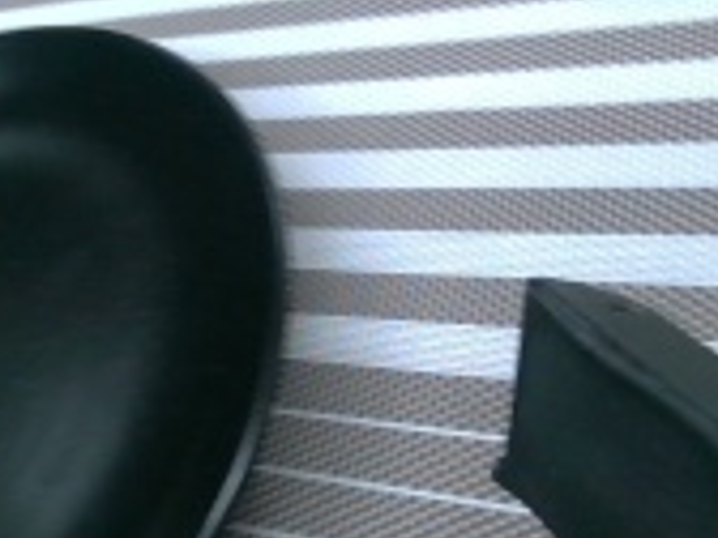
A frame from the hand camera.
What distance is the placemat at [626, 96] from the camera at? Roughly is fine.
217 millimeters

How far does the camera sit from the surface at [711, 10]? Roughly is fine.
224 millimeters

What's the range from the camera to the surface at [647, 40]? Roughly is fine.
223 millimeters

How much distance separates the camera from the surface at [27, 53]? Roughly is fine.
247 millimeters

